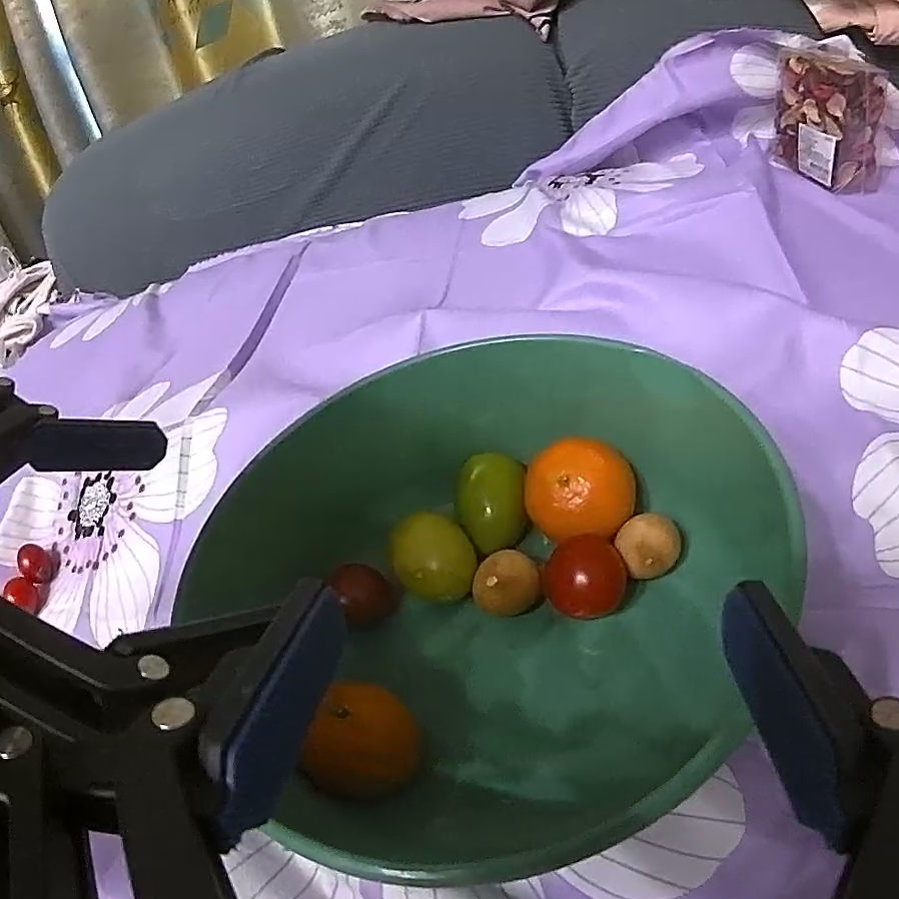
To fit around the dark red tomato at (x=584, y=577), the fingers should spread 0.032 m.
Going straight from the dark red tomato at (x=584, y=577) to the green bowl at (x=562, y=730) covers 0.057 m.
The distance from the camera to the dark red tomato at (x=584, y=577) comes out to 0.218 m.
